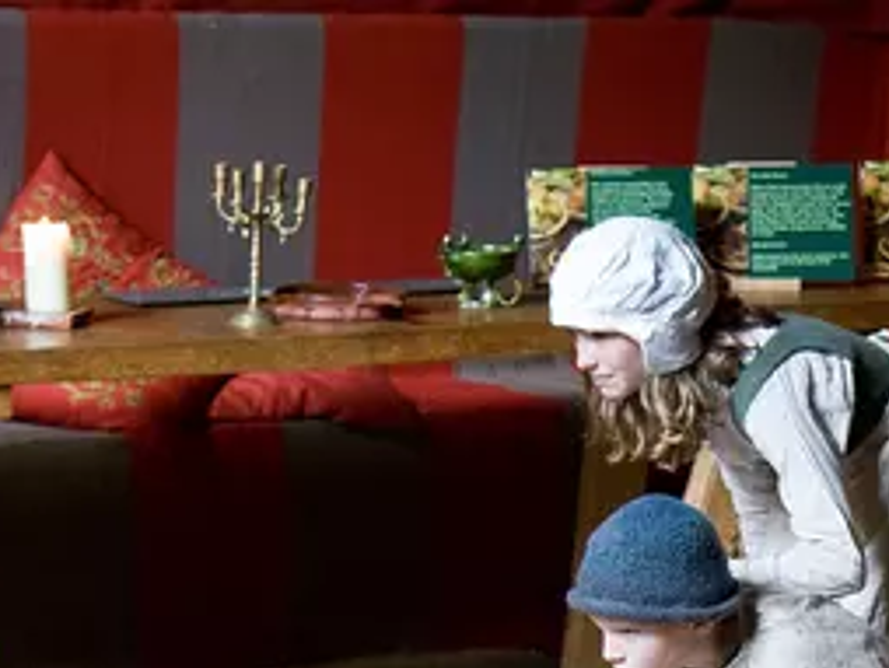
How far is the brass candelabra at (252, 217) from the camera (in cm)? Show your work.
Opposite edges: (259, 159), (259, 328)
Actual size ≈ 29.7 cm
Size in pixels = 328 - 159 = 169 px
Focal length ≈ 3270 px
Distance = focal length × actual size / size in pixels = 3270 × 29.7 / 169 = 574.7 cm
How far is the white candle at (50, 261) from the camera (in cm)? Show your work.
Opposite edges: (46, 217), (46, 317)
Actual size ≈ 16.3 cm
Size in pixels = 317 - 217 = 100 px
Distance = focal length × actual size / size in pixels = 3270 × 16.3 / 100 = 533.0 cm
